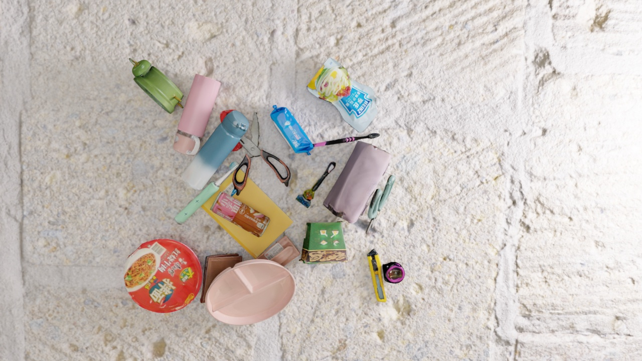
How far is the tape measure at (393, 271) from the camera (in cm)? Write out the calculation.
Edge pixels: (383, 272), (405, 272)
Real size across the line of sight ≈ 5.9 cm
Size in pixels = 405 − 383 = 22 px
Focal length ≈ 460 px
Distance from the camera = focal length × real size / size in pixels = 460 × 5.9 / 22 = 123.4 cm
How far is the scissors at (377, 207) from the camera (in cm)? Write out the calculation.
Edge pixels: (394, 176), (366, 233)
Real size across the line of sight ≈ 16.3 cm
Size in pixels = √((394 − 366)² + (233 − 176)²) = 64 px
Distance from the camera = focal length × real size / size in pixels = 460 × 16.3 / 64 = 117.2 cm
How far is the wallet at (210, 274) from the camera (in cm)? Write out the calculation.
Edge pixels: (242, 256), (200, 302)
Real size across the line of sight ≈ 16.1 cm
Size in pixels = √((242 − 200)² + (302 − 256)²) = 62 px
Distance from the camera = focal length × real size / size in pixels = 460 × 16.1 / 62 = 119.5 cm
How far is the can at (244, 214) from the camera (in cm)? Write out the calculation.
Edge pixels: (215, 200), (266, 228)
Real size across the line of sight ≈ 14.7 cm
Size in pixels = √((266 − 215)² + (228 − 200)²) = 58 px
Distance from the camera = focal length × real size / size in pixels = 460 × 14.7 / 58 = 116.6 cm
